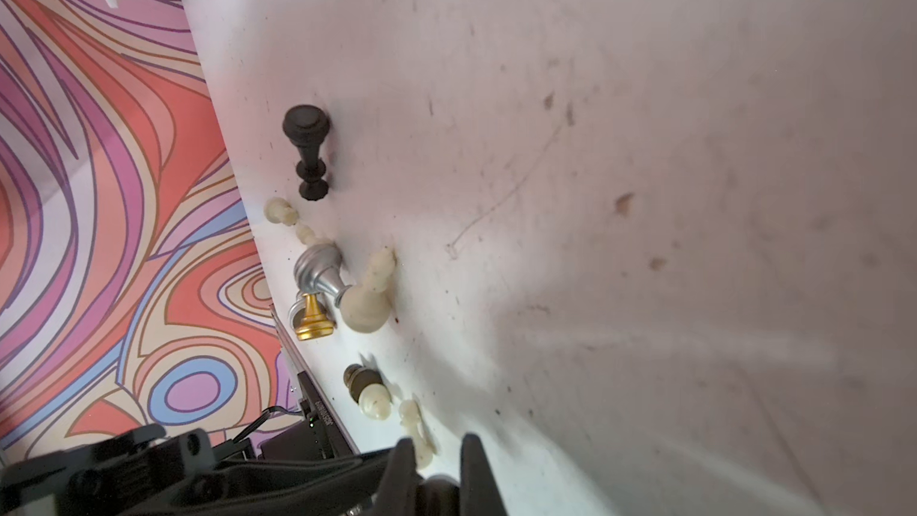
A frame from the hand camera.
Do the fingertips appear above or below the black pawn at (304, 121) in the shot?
below
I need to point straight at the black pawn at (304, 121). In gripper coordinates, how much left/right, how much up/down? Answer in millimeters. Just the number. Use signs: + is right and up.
-56, 50
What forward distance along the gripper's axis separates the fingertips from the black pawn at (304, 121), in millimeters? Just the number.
100
